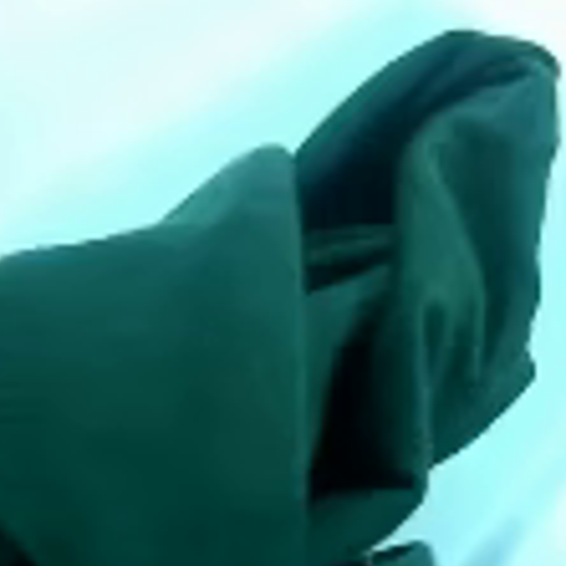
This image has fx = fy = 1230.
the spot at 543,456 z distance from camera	56.8 cm.
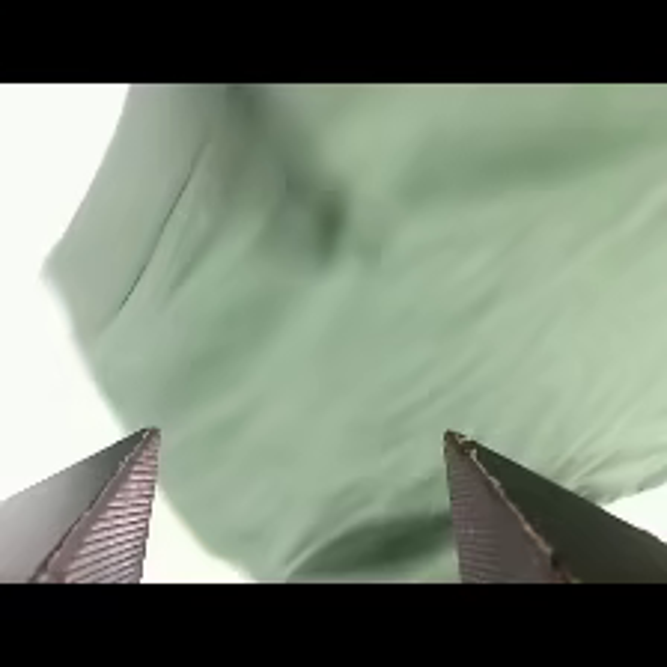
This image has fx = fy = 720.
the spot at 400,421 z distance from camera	30.6 cm.
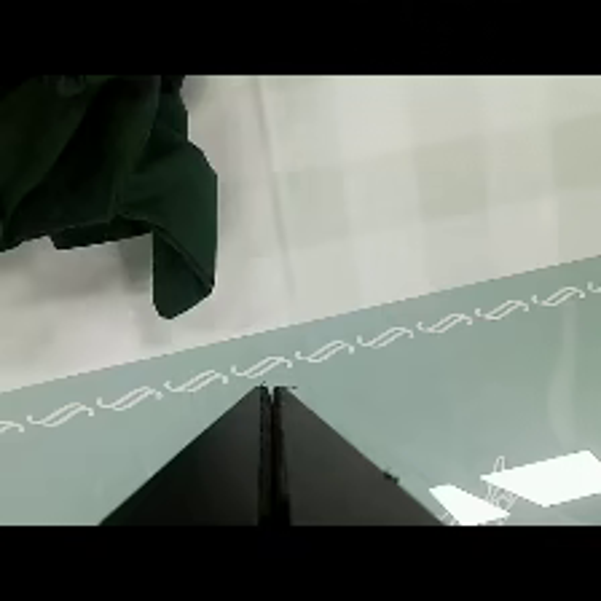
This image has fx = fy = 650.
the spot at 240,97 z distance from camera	31.1 cm.
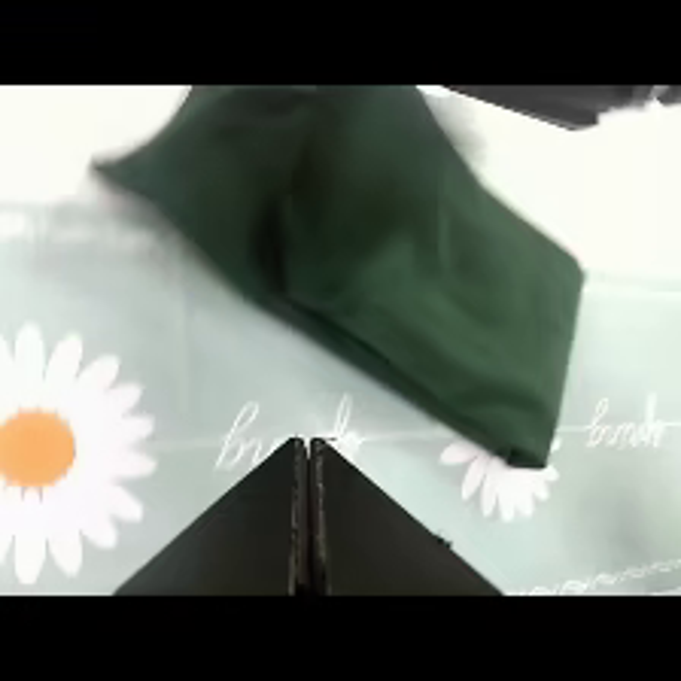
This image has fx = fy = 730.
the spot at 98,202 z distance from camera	38.2 cm.
